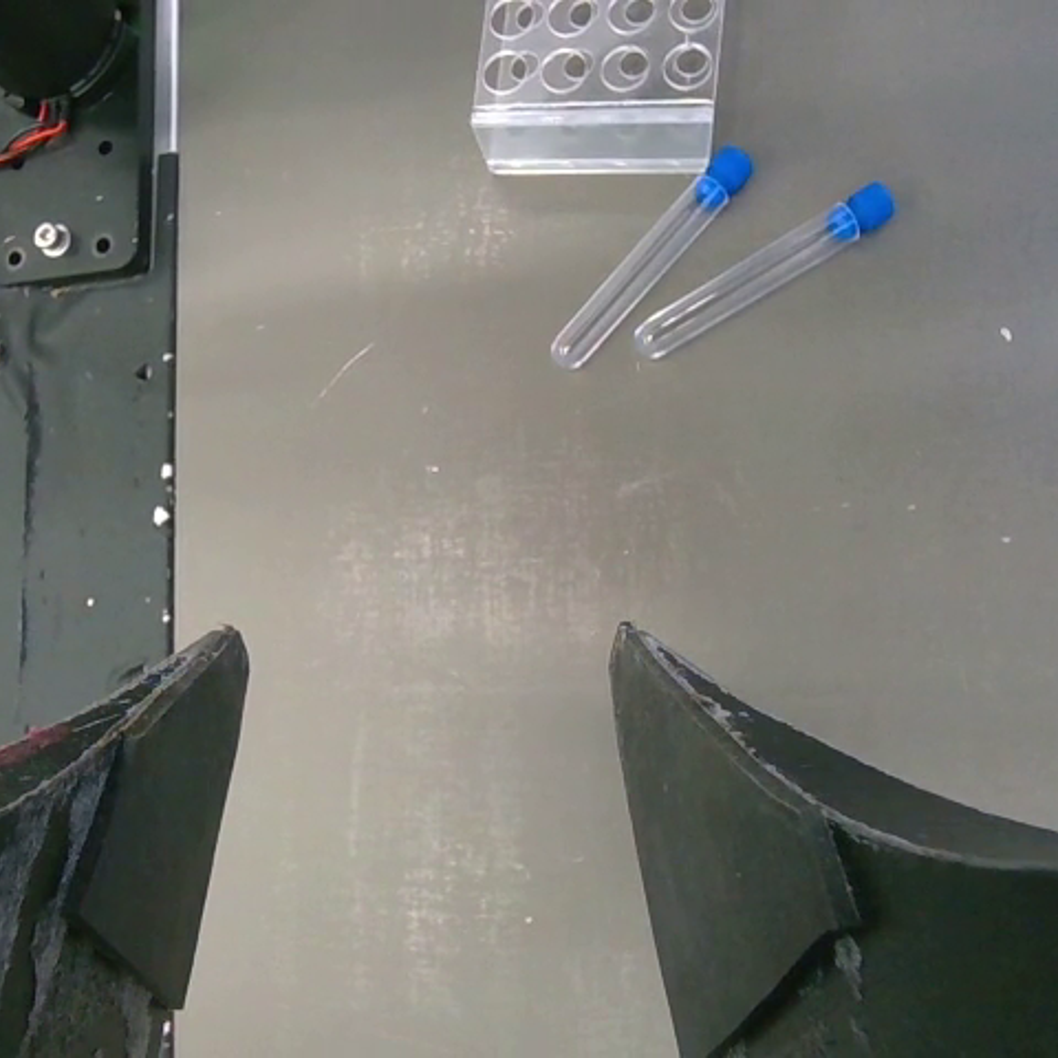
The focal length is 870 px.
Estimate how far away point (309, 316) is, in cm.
32.0
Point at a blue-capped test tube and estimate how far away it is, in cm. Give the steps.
Position in the image: (862, 214)
Endpoints: (637, 349), (889, 197)
Span in pixels = sqrt((889 - 637)^2 + (349 - 197)^2) = 294 px
Physical span ≈ 8.8 cm
Depth = focal length * physical span / span in pixels = 870 * 8.8 / 294 = 26.0 cm
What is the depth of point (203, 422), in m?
0.326
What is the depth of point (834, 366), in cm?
27.4
